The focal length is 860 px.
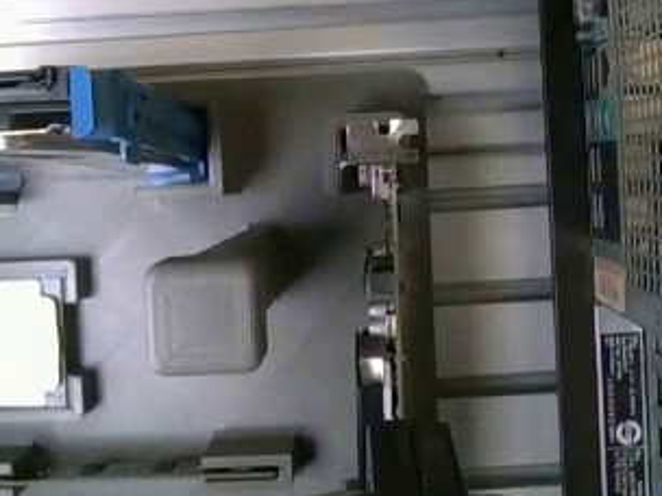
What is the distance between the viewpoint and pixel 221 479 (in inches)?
13.34

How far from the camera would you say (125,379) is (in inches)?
14.16

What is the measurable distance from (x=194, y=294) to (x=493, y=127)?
18.2 centimetres

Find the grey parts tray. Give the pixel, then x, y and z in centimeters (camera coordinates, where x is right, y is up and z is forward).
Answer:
(303, 383), at (-1.1, -5.6, 36.0)

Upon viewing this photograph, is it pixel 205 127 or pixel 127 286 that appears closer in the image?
pixel 205 127

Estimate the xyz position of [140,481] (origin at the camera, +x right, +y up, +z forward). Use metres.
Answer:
(-0.074, -0.091, 0.341)

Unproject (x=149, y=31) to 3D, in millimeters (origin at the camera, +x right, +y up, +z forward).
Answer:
(-76, 91, 357)

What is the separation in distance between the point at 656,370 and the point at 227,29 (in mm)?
222

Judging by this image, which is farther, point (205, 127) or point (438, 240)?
point (438, 240)

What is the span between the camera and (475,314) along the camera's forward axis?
1.182ft

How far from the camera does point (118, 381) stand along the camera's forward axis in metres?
0.36

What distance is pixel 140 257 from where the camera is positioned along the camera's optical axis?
357 millimetres

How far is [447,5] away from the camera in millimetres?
351

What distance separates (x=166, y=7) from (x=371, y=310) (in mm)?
162

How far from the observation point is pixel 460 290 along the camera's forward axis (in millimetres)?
361

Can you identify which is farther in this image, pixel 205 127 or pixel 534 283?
pixel 534 283

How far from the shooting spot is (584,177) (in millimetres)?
338

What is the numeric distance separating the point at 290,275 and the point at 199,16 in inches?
4.53
